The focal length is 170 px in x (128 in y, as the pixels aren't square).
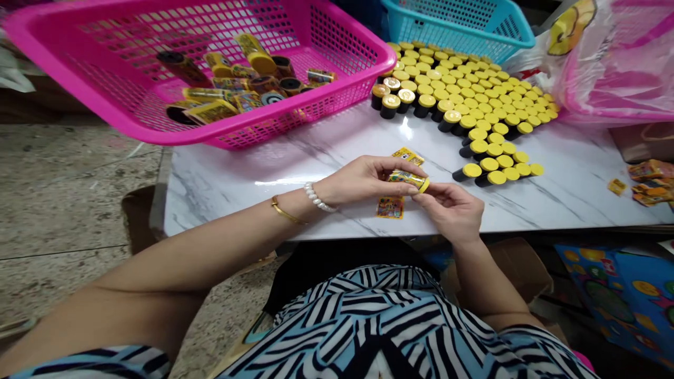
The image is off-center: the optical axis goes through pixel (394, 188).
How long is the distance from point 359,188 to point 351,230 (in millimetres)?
113

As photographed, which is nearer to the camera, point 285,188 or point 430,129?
point 285,188

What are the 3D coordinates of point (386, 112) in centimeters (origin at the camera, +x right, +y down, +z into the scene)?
(-1.6, -19.0, 32.2)

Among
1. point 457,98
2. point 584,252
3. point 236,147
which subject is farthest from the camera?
point 584,252

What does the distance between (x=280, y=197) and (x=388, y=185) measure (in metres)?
0.125

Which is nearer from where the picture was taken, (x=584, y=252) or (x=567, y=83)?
(x=567, y=83)

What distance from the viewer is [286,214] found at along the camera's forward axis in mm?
188

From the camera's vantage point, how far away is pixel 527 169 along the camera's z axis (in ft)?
1.033

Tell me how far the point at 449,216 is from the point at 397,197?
0.319ft

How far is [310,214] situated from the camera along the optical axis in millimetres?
202

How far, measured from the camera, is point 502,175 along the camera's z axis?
29.5 cm

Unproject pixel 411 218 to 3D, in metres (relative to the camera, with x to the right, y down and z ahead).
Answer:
(0.026, 0.067, 0.283)

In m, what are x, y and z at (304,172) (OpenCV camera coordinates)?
(-0.144, -0.032, 0.270)

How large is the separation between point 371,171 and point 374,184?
24 millimetres

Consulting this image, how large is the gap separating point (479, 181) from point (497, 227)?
0.119 m

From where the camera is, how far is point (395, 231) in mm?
272

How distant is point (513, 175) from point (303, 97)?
0.354 meters

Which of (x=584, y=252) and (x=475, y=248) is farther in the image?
(x=584, y=252)

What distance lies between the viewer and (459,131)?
1.134 feet

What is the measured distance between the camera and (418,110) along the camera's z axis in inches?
13.30

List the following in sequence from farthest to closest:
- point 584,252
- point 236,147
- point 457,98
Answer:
point 584,252, point 457,98, point 236,147

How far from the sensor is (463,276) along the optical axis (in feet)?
0.910

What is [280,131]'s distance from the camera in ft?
0.885
